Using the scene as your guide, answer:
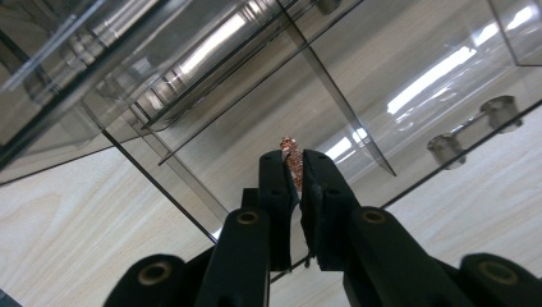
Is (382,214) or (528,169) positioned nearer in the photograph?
(382,214)

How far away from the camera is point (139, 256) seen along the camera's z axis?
0.582ft

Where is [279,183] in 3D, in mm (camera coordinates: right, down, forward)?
(2, 9, 85)

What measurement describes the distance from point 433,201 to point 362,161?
0.052 metres

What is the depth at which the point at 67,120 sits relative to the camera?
0.068 m

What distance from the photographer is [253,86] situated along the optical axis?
15.4cm

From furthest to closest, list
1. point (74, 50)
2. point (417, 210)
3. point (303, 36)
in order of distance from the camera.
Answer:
point (417, 210), point (303, 36), point (74, 50)

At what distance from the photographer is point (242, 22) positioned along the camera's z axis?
0.478ft

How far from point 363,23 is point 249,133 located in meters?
0.085

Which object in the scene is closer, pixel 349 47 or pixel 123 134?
pixel 123 134

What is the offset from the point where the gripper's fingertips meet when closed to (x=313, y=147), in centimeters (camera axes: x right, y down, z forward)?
(1.5, -1.1, 4.8)

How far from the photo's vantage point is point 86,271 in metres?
0.180

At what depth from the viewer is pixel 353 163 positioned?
0.537 ft

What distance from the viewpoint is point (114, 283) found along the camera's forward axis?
18.2 centimetres

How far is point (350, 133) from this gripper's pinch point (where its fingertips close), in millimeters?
62

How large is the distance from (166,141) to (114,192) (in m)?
0.047

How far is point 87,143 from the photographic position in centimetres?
8.5

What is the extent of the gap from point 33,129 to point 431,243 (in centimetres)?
20.2

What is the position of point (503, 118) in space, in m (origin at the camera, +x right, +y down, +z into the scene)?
(0.090, -0.014, 0.106)

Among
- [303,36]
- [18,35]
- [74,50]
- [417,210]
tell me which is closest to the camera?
[74,50]

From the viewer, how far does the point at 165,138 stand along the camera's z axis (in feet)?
0.526

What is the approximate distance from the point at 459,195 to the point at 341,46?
11.5 cm

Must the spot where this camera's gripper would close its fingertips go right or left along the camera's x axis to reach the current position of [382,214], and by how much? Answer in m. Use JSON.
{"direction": "right", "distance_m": 0.018}

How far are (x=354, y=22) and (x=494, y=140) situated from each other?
0.350ft

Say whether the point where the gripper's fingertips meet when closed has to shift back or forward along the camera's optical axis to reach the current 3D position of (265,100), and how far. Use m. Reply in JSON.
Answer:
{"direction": "forward", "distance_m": 0.042}

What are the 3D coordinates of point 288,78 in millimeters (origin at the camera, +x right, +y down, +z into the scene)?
(9, -41, 153)

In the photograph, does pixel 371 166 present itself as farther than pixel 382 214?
Yes
